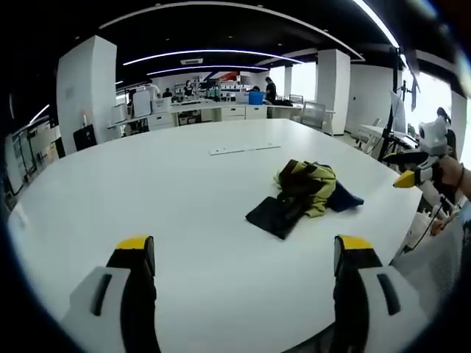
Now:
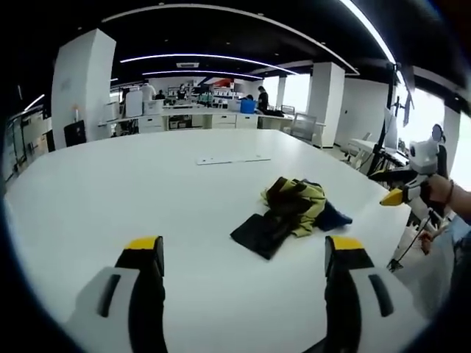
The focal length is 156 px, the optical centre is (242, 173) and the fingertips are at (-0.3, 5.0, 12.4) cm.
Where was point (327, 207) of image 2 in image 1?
[338, 188]
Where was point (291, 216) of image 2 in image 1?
[304, 197]
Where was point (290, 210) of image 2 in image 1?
[302, 191]
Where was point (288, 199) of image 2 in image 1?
[299, 181]
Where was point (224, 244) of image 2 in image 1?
[239, 226]
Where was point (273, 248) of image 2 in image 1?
[287, 228]
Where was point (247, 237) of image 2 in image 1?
[262, 219]
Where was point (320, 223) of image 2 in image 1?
[332, 204]
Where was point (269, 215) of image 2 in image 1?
[282, 197]
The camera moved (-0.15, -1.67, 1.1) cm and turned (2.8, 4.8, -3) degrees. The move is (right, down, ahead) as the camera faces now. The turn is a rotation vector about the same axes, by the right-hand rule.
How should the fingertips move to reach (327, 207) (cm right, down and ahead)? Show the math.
In image 1: (338, 188)
Lens distortion: too large to triangulate
Depth ≈ 30.9 cm
Right of the camera ≈ 19.1 cm
Down from the camera ≈ 7.7 cm
From the fingertips = (right, down, depth) - fingertips = (19.1, 7.7, 30.9) - (-0.3, 5.0, 12.4) = (19.4, 2.7, 18.5) cm
Would closing now pinch that exact spot? no
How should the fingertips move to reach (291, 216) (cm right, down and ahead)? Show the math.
In image 1: (304, 197)
Lens distortion: small
With the camera's turn undone = (304, 197) rotated by (-2.8, -4.8, 3) degrees = (288, 207)
Disparity in y = 207 - 216 = -9 px, too small to triangulate
Depth ≈ 28.8 cm
Right of the camera ≈ 9.7 cm
Down from the camera ≈ 8.5 cm
From the fingertips = (right, down, depth) - fingertips = (9.7, 8.5, 28.8) - (-0.3, 5.0, 12.4) = (10.0, 3.5, 16.4) cm
Would closing now pinch that exact spot? no
